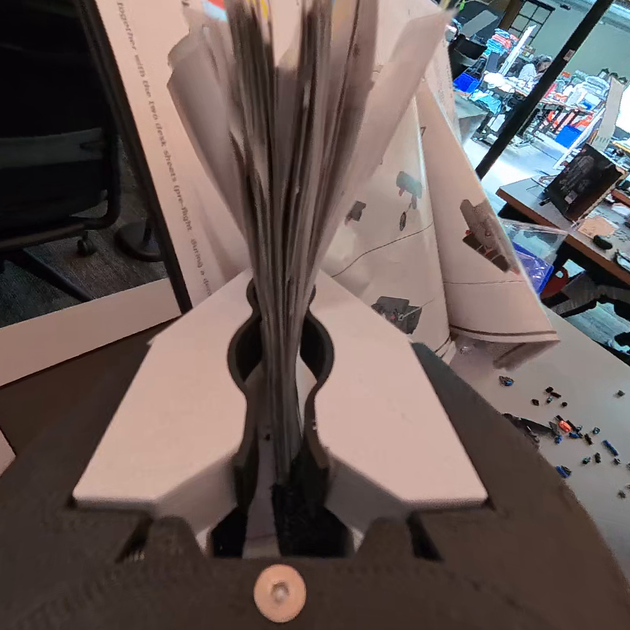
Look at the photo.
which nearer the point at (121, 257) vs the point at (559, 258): point at (121, 257)
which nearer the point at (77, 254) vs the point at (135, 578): point at (135, 578)
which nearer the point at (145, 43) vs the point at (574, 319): point at (145, 43)
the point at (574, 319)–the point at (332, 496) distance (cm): 321
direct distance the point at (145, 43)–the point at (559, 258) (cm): 205
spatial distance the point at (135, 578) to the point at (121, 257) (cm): 175
